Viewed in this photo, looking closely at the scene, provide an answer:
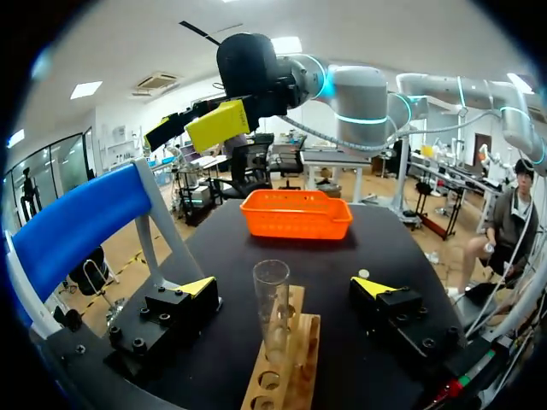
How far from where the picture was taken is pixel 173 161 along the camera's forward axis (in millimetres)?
2495

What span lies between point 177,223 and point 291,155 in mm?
2044

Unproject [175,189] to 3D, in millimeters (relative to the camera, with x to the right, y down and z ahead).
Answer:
(-1871, -435, 2775)

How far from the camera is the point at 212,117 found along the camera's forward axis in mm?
96

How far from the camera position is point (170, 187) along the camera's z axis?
148.05 inches

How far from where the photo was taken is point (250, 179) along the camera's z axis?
6.294 ft

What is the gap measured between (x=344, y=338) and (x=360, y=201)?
2.34 metres

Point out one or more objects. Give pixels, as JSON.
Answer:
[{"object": "clear test tube", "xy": [271, 313]}]

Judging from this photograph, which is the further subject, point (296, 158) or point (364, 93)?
point (296, 158)

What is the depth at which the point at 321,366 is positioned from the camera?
187mm

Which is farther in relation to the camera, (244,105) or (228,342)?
(228,342)

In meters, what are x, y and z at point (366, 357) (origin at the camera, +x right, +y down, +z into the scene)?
(0.127, 0.218, 0.188)

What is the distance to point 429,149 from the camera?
3118 millimetres

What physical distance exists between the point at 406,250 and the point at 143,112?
5.73 metres

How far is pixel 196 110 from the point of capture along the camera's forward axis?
0.17 meters

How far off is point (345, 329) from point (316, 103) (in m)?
5.31

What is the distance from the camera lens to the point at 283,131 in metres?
4.75

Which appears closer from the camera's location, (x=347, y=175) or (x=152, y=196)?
(x=152, y=196)
